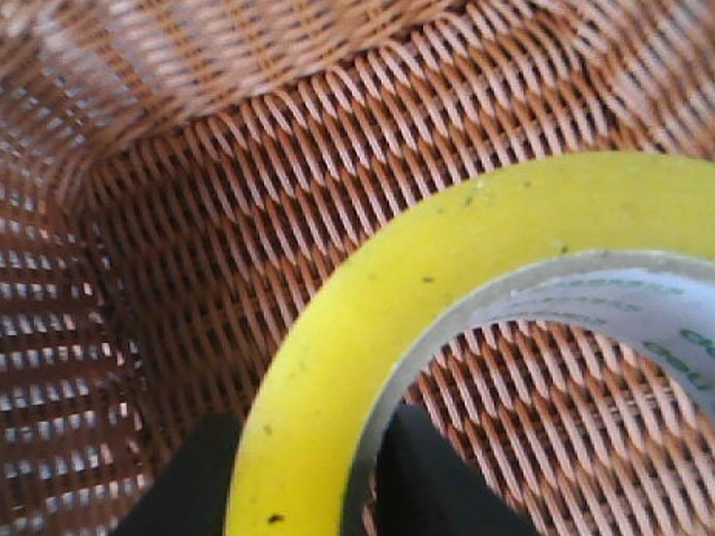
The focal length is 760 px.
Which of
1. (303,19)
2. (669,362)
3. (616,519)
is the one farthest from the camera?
(303,19)

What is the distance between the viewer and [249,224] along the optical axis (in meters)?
0.253

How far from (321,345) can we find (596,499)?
0.152m

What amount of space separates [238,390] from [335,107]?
0.325ft

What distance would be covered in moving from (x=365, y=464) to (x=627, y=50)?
168 mm

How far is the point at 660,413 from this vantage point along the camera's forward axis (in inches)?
8.73

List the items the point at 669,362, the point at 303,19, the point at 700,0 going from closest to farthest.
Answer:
the point at 669,362 < the point at 700,0 < the point at 303,19

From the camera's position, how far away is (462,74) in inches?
9.92

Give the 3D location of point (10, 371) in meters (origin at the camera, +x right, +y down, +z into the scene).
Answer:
(-0.099, 0.030, 0.216)

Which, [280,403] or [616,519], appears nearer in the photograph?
[280,403]

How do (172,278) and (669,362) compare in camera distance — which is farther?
(172,278)

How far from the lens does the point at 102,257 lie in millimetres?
256

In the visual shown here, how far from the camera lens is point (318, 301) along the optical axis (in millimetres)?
100

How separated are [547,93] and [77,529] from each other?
7.55 inches

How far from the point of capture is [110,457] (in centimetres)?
23.0

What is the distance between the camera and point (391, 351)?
0.318ft

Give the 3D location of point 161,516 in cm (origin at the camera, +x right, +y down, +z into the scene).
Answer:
(-2.1, 2.7, 8.3)

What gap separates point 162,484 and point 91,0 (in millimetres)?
173

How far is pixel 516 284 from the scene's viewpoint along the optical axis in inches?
4.01

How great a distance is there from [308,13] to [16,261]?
0.120 meters

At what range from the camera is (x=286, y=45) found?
24.6 cm

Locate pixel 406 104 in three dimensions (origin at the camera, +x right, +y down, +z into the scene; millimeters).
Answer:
(16, -54, 252)
